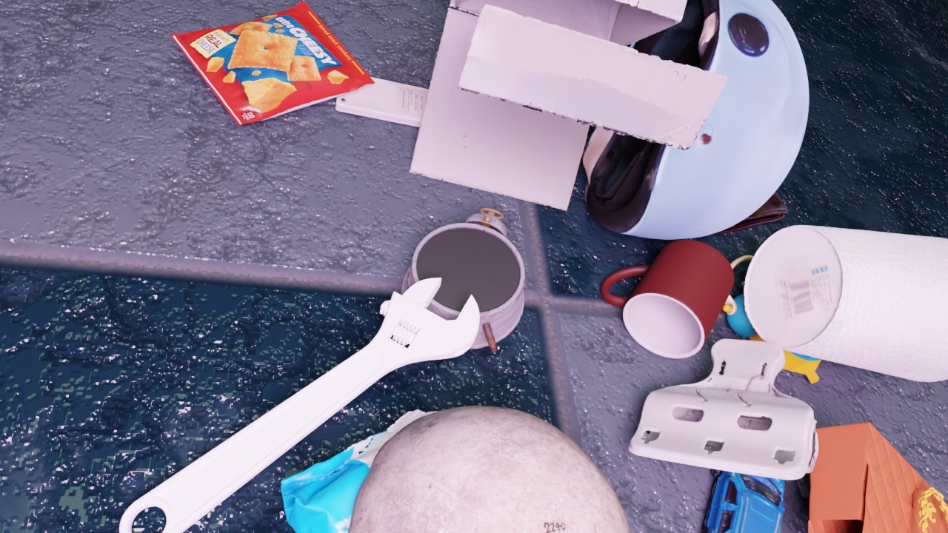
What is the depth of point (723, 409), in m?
0.50
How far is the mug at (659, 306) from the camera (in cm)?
61.7
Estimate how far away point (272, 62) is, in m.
0.63
